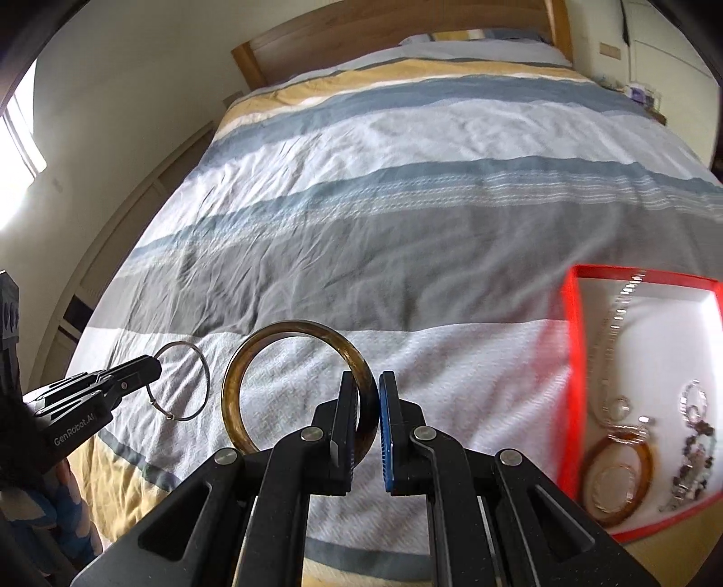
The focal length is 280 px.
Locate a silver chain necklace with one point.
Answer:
[619,316]

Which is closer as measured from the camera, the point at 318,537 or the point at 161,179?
the point at 318,537

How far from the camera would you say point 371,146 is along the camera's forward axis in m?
0.445

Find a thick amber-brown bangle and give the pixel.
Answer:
[235,384]

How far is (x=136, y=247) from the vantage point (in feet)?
1.974

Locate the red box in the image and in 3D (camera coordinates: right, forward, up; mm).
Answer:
[577, 361], at (144, 150, -37)

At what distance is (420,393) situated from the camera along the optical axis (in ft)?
0.655

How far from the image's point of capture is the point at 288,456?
0.067m

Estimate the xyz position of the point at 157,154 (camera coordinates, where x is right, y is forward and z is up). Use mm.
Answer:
(-1238, 1097, 909)

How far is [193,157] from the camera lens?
4.530ft

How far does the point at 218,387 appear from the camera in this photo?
25.4 cm

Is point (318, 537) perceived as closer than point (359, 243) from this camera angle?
Yes

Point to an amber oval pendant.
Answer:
(617, 483)

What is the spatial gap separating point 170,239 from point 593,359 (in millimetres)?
762

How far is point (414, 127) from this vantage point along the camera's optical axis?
453mm

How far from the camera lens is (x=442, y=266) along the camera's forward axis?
255mm

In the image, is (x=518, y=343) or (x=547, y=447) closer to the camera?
(x=547, y=447)

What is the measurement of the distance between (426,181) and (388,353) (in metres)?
0.240

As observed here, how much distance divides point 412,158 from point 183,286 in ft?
1.346

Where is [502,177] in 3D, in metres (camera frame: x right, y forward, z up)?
(0.175, 0.303, 0.170)

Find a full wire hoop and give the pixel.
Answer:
[184,382]

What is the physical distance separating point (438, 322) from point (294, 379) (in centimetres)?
13.2
